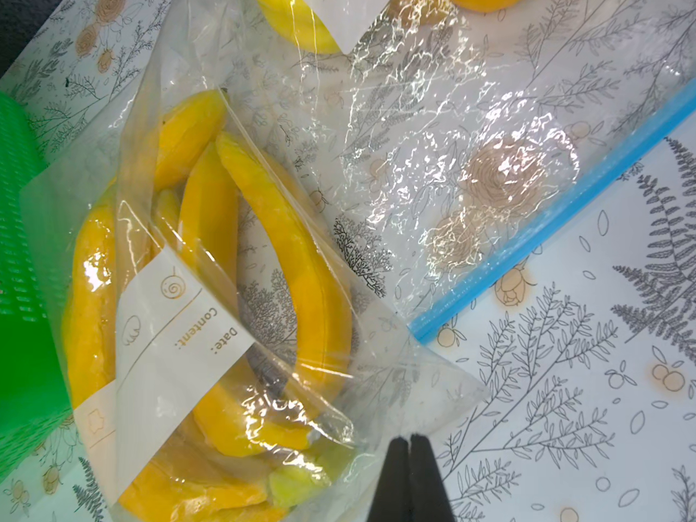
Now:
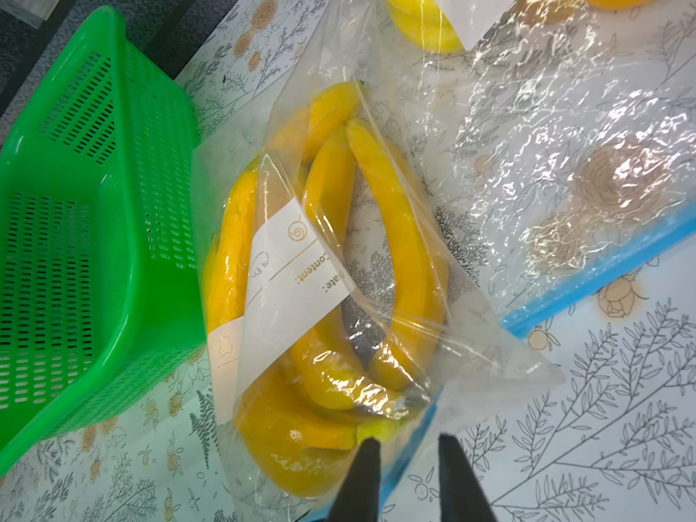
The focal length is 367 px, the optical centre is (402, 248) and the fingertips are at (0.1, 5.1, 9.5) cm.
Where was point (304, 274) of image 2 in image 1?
[186, 336]
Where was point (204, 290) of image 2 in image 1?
[61, 355]
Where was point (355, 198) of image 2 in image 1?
[243, 215]
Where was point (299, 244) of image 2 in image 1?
[176, 302]
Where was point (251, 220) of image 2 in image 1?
[113, 274]
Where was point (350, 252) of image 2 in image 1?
[246, 273]
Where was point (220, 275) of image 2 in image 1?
[80, 339]
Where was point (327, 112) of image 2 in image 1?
[187, 129]
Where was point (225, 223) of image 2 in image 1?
[77, 274]
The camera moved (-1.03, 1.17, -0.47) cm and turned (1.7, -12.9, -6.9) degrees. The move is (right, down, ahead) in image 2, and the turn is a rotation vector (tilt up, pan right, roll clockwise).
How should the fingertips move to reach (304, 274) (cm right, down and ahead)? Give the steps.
Same point in image 1: (186, 336)
Lens distortion: small, but non-square pixels can throw off triangulation
Estimated depth: about 20.6 cm
Right of the camera: about -5.5 cm
Down from the camera: about 1.3 cm
Offset = (right, down, depth) - fingertips = (-5.5, 1.3, 20.6) - (0.1, 5.1, 9.5) = (-5.6, -3.8, 11.1) cm
Between the fingers? no
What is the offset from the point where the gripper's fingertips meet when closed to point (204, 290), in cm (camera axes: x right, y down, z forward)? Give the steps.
Same point in image 1: (61, 355)
Lens distortion: small, but non-square pixels can throw off triangulation
Estimated depth: about 26.2 cm
Right of the camera: about -14.2 cm
Down from the camera: about 2.8 cm
Offset = (right, down, depth) - fingertips = (-14.2, 2.8, 26.2) - (0.1, 5.1, 9.5) = (-14.3, -2.3, 16.7) cm
Between the fingers? no
